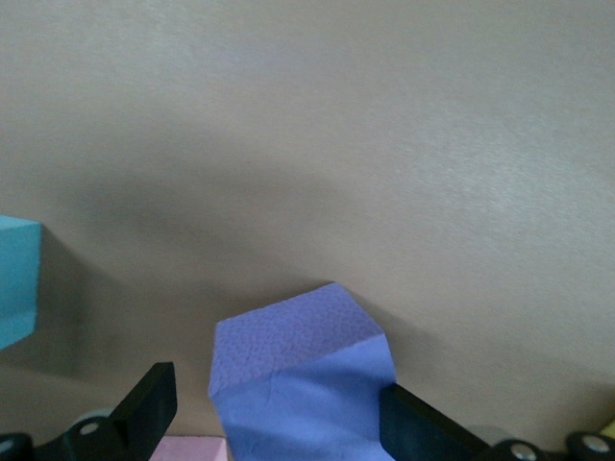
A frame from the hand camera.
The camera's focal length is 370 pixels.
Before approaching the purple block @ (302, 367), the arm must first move 8 mm right and 20 mm up.
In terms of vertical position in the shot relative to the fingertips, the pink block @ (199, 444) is further down.
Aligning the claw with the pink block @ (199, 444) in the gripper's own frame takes 45 mm left and 51 mm down.
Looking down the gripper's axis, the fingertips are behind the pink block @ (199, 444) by 19 mm.
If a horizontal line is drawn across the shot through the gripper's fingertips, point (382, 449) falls below it.
